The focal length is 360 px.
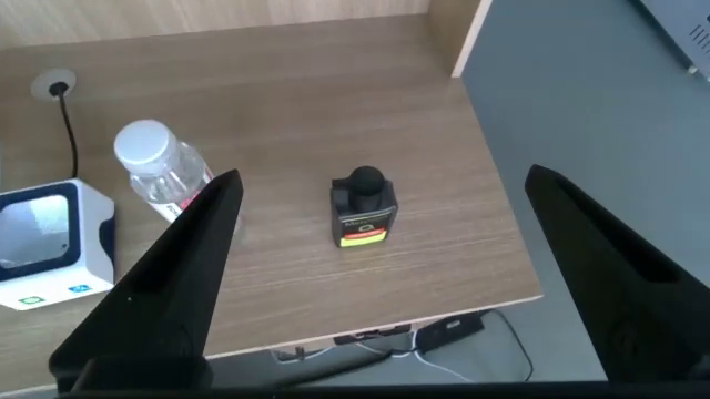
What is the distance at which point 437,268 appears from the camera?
1.385 feet

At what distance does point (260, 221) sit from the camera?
0.42m

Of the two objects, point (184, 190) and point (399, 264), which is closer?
point (184, 190)

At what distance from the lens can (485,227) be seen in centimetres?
45.1

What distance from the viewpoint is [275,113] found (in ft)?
1.57

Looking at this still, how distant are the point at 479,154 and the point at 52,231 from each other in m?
0.51

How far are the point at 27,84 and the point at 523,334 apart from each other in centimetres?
129.0

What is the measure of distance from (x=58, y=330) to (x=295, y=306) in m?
0.23

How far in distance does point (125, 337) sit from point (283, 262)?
1.128 feet

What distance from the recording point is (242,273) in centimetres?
39.6

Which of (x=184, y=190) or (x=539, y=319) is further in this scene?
(x=539, y=319)

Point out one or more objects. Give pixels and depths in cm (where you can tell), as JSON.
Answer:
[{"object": "water bottle", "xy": [155, 166]}, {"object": "black pump bottle", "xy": [364, 216], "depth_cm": 35.2}]

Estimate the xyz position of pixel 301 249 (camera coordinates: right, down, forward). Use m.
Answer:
(-0.061, 0.061, 0.413)

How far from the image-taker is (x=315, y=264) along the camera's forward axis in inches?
16.08

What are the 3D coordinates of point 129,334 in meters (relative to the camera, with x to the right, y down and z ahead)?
(-0.043, 0.026, 0.068)

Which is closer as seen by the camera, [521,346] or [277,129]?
[277,129]

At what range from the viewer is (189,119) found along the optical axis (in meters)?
0.47

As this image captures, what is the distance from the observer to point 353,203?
34.4 centimetres
